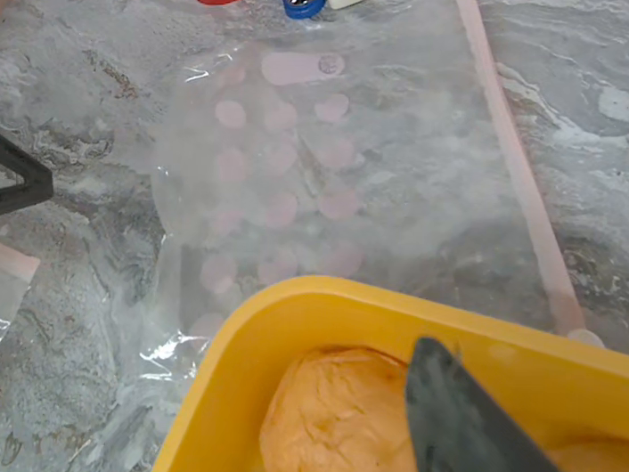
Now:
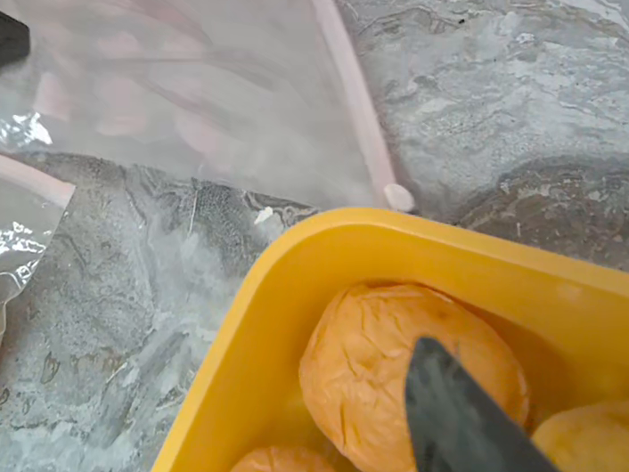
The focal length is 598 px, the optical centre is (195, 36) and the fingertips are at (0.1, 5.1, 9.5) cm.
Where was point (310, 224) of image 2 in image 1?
[270, 293]
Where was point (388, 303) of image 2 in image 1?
[340, 367]
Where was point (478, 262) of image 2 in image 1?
[422, 326]
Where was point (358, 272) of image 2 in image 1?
[314, 339]
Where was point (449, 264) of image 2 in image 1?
[396, 328]
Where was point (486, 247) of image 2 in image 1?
[428, 311]
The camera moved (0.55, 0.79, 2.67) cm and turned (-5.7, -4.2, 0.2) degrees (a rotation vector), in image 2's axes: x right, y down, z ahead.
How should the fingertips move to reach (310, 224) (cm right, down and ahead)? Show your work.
Same point in image 1: (270, 293)
Lens distortion: small
Without the rotation = (270, 293) rotated by (5.7, 4.2, -0.2) degrees = (312, 227)
Disparity in y = 227 − 224 = 3 px, too small to triangulate
Estimated depth ≈ 25.9 cm
Right of the camera ≈ 5.0 cm
Down from the camera ≈ 7.6 cm
Offset = (right, down, depth) − fingertips = (5.0, 7.6, 25.9) − (0.1, 5.1, 9.5) = (4.9, 2.5, 16.4) cm
Would closing now pinch that exact spot? no
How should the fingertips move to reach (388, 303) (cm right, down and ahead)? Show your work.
Same point in image 1: (340, 367)
Lens distortion: small
Without the rotation = (340, 367) rotated by (5.7, 4.2, -0.2) degrees = (380, 298)
Disparity in x = 380 − 388 = -8 px, too small to triangulate
Estimated depth ≈ 24.2 cm
Right of the camera ≈ 7.8 cm
Down from the camera ≈ 10.1 cm
Offset = (right, down, depth) − fingertips = (7.8, 10.1, 24.2) − (0.1, 5.1, 9.5) = (7.7, 5.0, 14.7) cm
Would closing now pinch that exact spot? no
